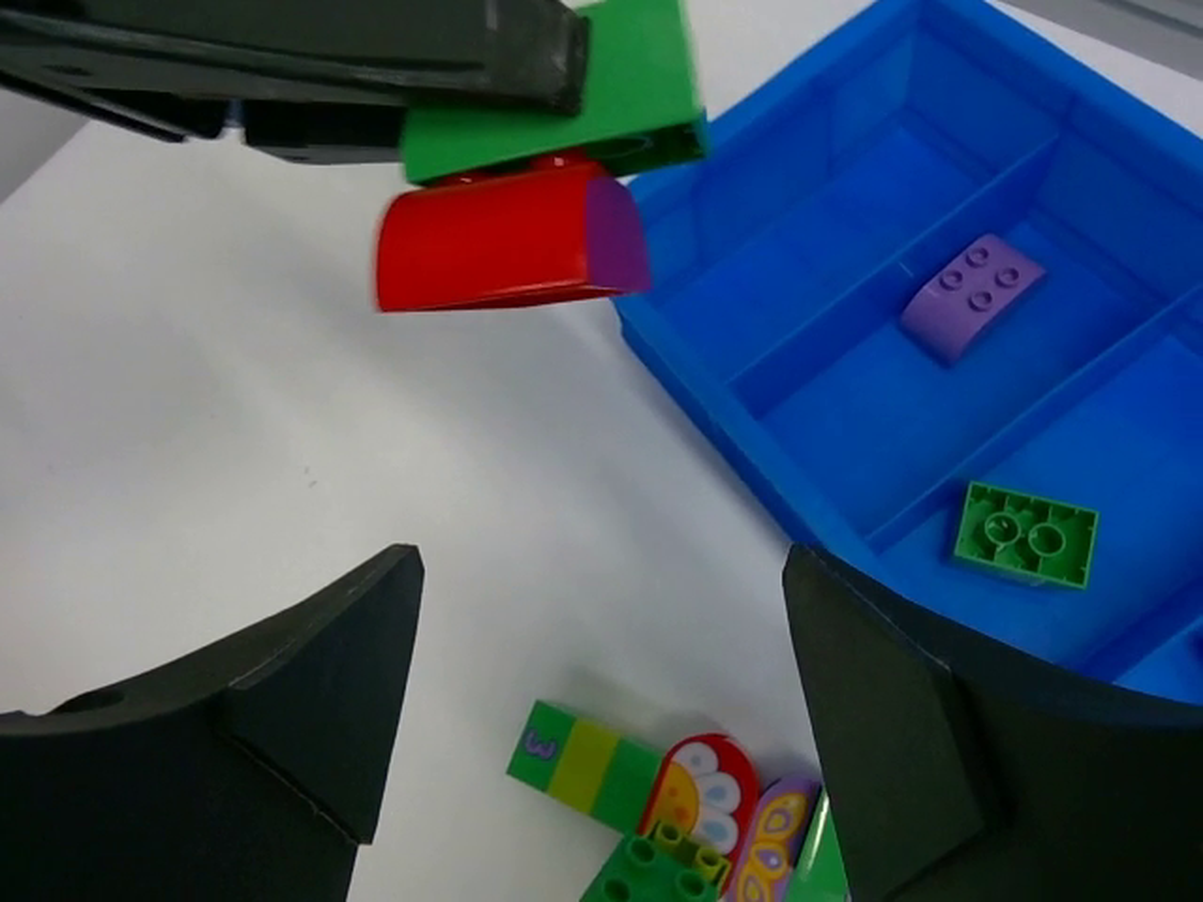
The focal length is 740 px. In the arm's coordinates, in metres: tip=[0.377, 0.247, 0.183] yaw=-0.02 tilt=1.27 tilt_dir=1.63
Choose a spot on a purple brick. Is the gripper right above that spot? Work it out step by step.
Purple brick: at (968, 295)
Going straight down, the gripper lands at: (709, 676)
Offset right in the picture ≈ 0.127 m
Offset up in the picture ≈ 0.154 m
Picture right, in the arm's axes = (cos(yaw), sin(yaw)) = (cos(-0.02), sin(-0.02)) = (1.000, -0.020)
Picture up, in the arm's axes = (-sin(yaw), cos(yaw)) = (0.020, 1.000)
Move = offset right × picture right + offset up × picture up = 0.127 × (1.000, -0.020) + 0.154 × (0.020, 1.000) = (0.130, 0.151) m
Goal = tip + move = (0.377, 0.247) + (0.130, 0.151) = (0.507, 0.398) m
Length of the move = √(0.130² + 0.151²) = 0.199 m
Lined up (within 0.02 m)? 0.199 ≥ 0.02, so no
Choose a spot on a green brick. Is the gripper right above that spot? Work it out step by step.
Green brick: at (1025, 534)
Going straight down, the gripper lands at: (709, 676)
Offset right in the picture ≈ 0.130 m
Offset up in the picture ≈ 0.047 m
Picture right, in the arm's axes = (cos(yaw), sin(yaw)) = (cos(-0.02), sin(-0.02)) = (1.000, -0.020)
Picture up, in the arm's axes = (-sin(yaw), cos(yaw)) = (0.020, 1.000)
Move = offset right × picture right + offset up × picture up = 0.130 × (1.000, -0.020) + 0.047 × (0.020, 1.000) = (0.131, 0.044) m
Goal = tip + move = (0.377, 0.247) + (0.131, 0.044) = (0.508, 0.291) m
Length of the move = √(0.131² + 0.044²) = 0.138 m
Lined up (within 0.02 m)? 0.138 ≥ 0.02, so no
